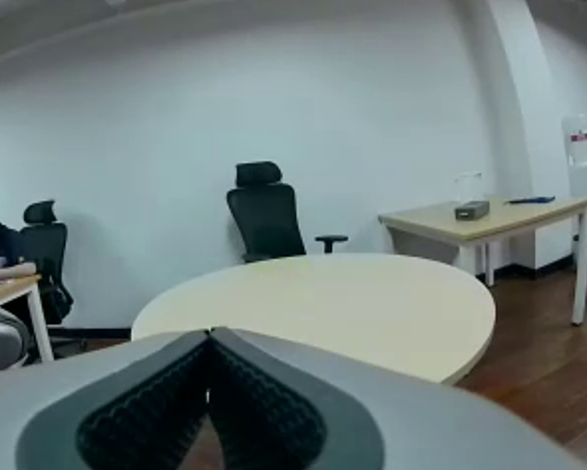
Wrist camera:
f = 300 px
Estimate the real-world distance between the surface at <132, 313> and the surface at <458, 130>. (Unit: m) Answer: Around 2.72 metres
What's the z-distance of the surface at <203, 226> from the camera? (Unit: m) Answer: Around 1.94 metres
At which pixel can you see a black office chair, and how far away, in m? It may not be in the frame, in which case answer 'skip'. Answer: <263, 212>, 1.84 metres
